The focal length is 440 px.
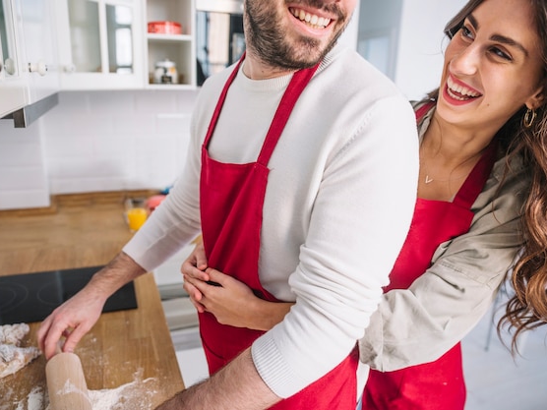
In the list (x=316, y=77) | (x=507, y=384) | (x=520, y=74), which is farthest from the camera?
(x=507, y=384)

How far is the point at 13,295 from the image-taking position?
4.21ft

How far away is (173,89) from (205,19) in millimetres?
420

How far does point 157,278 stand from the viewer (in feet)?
5.45

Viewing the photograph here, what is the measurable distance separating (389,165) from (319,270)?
18cm

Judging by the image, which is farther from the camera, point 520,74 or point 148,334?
point 148,334

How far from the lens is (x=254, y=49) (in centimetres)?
80

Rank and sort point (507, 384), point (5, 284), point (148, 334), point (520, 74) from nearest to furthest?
point (520, 74) < point (148, 334) < point (5, 284) < point (507, 384)

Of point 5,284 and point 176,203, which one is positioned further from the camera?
point 5,284

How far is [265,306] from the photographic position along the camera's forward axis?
2.56ft

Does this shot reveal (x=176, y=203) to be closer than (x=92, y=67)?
Yes

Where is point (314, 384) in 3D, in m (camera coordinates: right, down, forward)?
(0.08, 0.33, 0.82)

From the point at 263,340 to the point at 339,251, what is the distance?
0.18 meters

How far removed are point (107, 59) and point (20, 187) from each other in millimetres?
677

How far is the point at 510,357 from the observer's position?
2679 millimetres

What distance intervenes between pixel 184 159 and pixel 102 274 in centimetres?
120

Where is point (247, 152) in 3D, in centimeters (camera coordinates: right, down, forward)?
(-5, -10, 81)

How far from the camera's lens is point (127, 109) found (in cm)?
204

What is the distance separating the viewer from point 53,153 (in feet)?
6.50

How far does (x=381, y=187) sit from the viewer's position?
2.02 ft

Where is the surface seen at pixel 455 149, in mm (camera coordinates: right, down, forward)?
(457, -138, 1105)

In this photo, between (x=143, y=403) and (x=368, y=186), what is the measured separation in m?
0.65

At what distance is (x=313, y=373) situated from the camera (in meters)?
0.65
